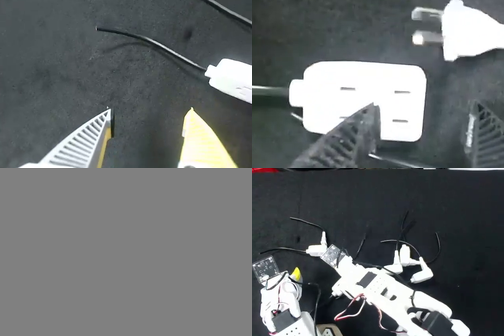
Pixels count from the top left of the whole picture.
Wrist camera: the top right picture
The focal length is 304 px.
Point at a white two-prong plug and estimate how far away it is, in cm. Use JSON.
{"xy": [479, 34], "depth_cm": 13.0}
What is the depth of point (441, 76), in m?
0.14
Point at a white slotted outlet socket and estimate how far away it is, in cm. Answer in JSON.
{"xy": [357, 81], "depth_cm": 13.6}
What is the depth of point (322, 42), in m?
0.14
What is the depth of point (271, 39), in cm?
14.0
